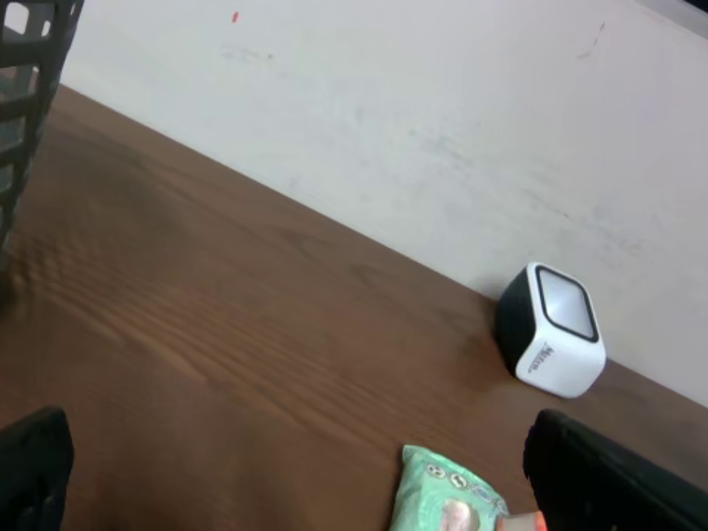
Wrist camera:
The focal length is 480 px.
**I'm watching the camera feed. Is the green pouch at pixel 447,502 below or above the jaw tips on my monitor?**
In the frame, the green pouch at pixel 447,502 is below the jaw tips.

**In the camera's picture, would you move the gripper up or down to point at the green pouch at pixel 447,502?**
Looks like down.

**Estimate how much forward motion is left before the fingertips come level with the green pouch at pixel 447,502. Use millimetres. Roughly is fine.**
About 122 millimeters along the axis.

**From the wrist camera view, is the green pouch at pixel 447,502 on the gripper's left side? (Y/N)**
N.

